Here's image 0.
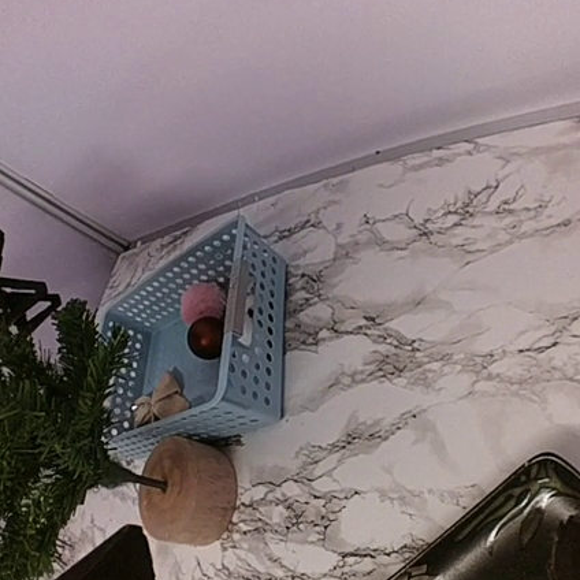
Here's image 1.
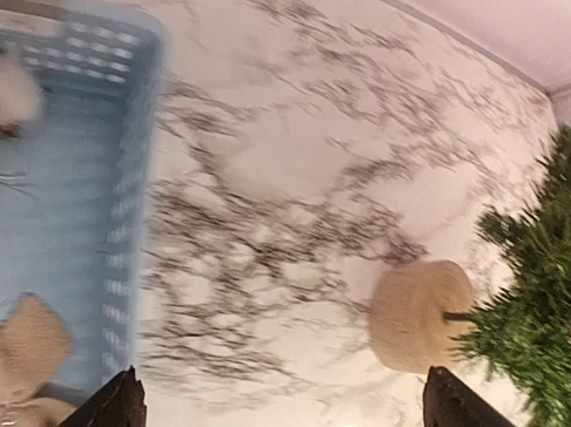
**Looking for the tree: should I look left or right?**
Right.

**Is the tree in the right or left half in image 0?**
Left.

